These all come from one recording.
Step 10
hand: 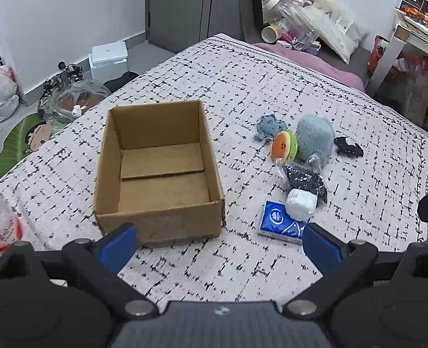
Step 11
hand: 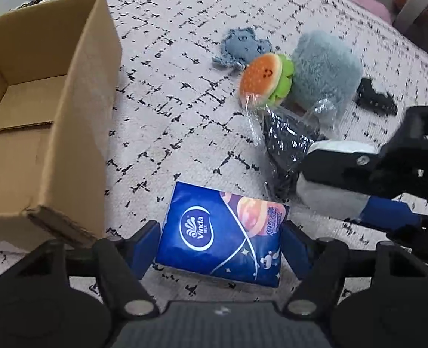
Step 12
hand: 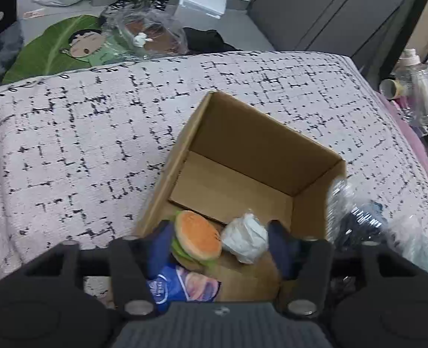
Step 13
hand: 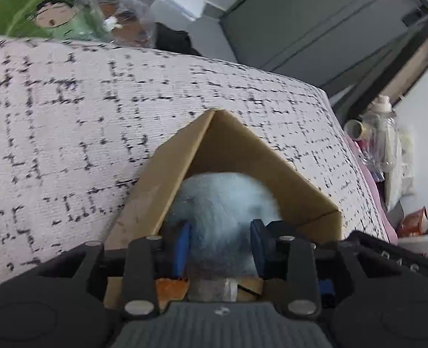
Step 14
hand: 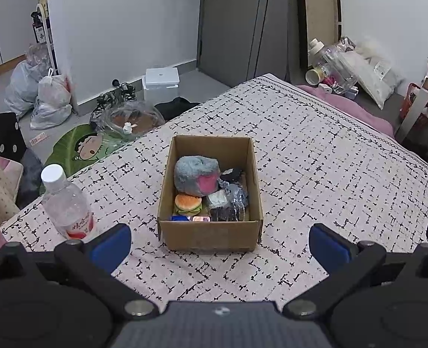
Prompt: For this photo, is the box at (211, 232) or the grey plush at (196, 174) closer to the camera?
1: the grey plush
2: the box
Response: 2: the box

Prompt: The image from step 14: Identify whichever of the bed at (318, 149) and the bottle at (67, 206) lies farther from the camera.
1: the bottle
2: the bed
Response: 2: the bed

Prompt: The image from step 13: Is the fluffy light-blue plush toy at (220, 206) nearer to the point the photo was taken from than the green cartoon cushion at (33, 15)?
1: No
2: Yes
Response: 2: Yes

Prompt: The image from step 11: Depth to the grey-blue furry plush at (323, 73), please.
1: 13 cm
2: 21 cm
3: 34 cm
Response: 2: 21 cm

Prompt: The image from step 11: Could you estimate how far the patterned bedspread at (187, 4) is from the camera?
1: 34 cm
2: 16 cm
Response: 1: 34 cm

